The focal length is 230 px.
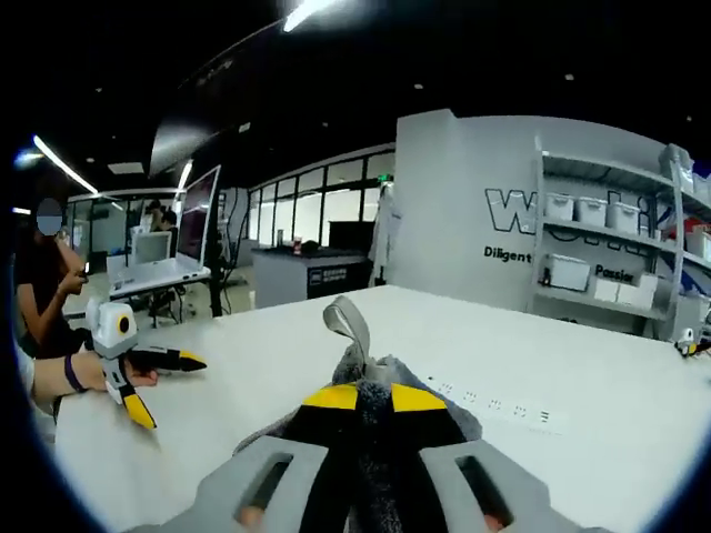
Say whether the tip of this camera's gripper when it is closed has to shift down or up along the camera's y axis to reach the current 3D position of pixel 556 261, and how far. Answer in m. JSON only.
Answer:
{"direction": "up", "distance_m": 0.186}

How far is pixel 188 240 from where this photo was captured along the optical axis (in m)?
0.504

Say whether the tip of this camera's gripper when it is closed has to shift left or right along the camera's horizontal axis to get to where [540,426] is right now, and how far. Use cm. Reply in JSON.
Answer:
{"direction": "right", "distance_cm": 22.4}

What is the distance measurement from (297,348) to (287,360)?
5.2cm

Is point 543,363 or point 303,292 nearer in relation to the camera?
point 543,363

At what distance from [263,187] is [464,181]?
521.0cm

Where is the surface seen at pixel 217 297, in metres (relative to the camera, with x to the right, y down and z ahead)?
(-0.462, 0.061, 0.611)

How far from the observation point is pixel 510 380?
337 millimetres

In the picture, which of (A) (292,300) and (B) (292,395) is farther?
(A) (292,300)

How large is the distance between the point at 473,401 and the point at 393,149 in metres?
3.739

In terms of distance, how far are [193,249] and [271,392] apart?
416 mm

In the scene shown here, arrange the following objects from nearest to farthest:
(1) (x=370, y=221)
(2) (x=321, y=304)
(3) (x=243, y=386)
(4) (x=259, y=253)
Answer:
(3) (x=243, y=386) → (2) (x=321, y=304) → (4) (x=259, y=253) → (1) (x=370, y=221)

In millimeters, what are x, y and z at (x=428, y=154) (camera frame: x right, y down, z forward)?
(685, -1406, 2390)

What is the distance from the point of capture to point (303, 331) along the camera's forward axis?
523mm

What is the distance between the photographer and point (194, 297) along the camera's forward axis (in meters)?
3.052

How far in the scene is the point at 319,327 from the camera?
556 mm

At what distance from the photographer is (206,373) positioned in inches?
11.55

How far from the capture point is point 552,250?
181.8 centimetres

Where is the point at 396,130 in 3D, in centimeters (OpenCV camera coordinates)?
(40.7, -218.3, 300.2)

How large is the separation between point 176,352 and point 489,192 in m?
2.685

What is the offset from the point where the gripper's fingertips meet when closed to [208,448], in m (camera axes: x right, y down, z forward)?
(-0.186, 0.132, 0.032)

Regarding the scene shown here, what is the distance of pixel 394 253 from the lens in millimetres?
2813

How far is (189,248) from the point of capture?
49.1 cm

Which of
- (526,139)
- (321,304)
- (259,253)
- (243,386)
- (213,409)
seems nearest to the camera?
(213,409)

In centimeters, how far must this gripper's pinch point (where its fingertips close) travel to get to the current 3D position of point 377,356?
31.4

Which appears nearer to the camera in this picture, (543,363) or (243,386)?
(243,386)

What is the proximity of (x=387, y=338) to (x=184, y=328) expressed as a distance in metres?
0.491
